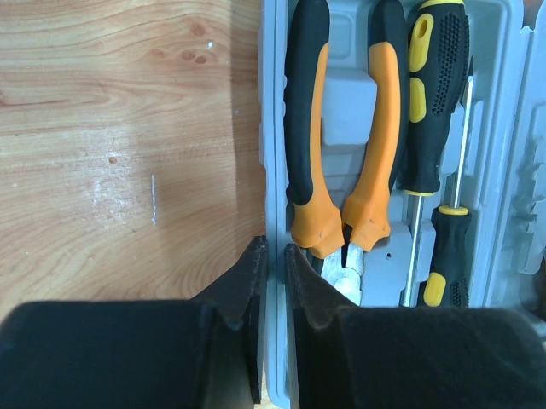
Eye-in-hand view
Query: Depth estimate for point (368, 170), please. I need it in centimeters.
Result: 14.8 cm
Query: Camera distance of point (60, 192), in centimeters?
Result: 13.4 cm
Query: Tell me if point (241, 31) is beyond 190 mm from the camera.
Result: no
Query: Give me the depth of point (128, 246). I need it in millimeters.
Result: 147 mm
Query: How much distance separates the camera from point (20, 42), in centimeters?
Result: 11.8 cm
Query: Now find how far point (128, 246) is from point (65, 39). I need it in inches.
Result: 3.3 in
